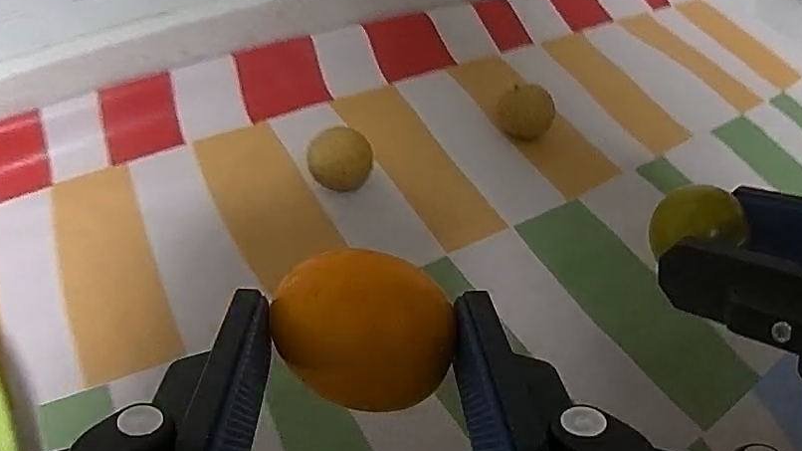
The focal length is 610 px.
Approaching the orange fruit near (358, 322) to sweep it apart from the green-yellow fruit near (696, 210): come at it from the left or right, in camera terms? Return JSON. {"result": "right"}
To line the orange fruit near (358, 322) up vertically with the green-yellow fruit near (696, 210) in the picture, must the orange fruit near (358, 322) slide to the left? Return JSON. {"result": "no"}
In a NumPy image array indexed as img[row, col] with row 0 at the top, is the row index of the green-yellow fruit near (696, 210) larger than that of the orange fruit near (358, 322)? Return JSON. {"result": "no"}
